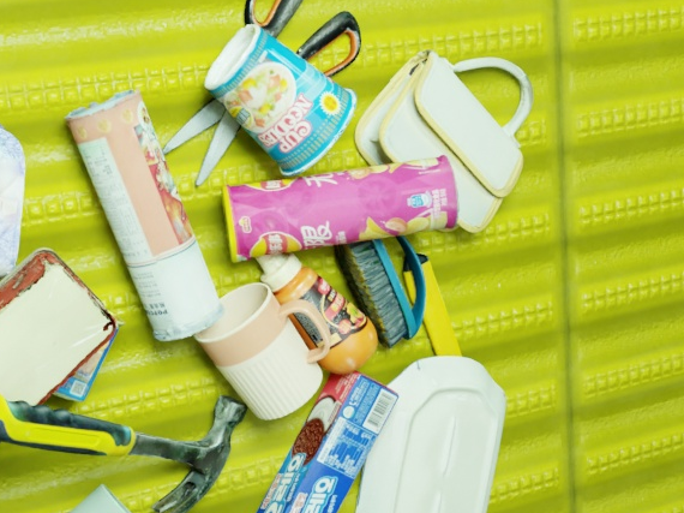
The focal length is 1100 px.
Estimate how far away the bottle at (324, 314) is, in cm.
106.9
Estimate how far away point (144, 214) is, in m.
0.943
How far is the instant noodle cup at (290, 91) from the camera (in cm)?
97.5
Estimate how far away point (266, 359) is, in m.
0.996
